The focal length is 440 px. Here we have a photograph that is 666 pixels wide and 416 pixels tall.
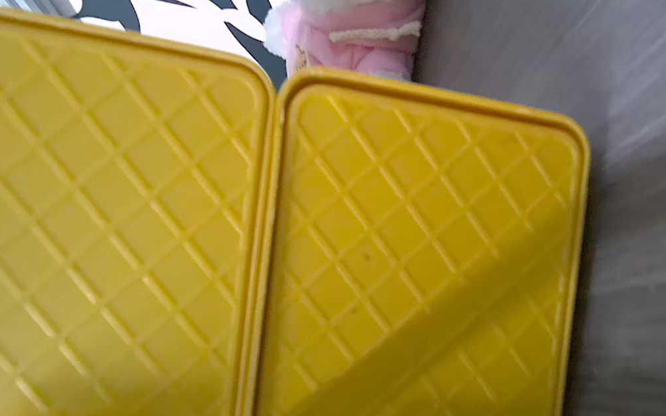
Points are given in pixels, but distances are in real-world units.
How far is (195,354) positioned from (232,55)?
0.197 ft

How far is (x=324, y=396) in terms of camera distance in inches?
3.93

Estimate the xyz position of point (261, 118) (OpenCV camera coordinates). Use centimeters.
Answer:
(-1.5, -1.8, 10.0)

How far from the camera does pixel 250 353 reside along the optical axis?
0.327 feet

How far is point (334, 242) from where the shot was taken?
100 millimetres

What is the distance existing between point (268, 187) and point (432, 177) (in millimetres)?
36

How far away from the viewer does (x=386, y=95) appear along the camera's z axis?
100 millimetres

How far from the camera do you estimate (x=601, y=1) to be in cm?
10.8

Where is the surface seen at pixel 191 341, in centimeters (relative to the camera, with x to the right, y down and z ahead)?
(-3.0, 2.7, 10.0)

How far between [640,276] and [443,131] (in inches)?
2.00

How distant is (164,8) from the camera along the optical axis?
0.550 m

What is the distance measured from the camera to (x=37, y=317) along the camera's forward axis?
0.101 metres

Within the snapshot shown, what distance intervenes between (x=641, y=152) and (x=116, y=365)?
0.391 feet

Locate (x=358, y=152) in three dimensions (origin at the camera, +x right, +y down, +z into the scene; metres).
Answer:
(0.006, -0.011, 0.100)

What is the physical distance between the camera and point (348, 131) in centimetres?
10.0

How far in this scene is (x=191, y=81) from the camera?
0.100 meters

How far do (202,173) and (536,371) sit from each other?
0.286 feet
